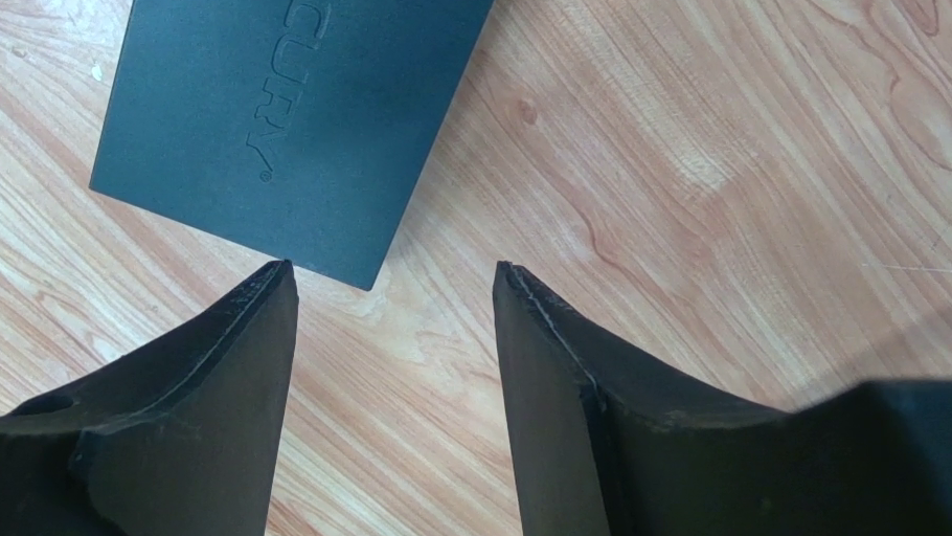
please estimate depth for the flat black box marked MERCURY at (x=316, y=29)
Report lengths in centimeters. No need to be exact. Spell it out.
twenty centimetres
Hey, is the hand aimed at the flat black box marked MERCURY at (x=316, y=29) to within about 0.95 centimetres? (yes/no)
no
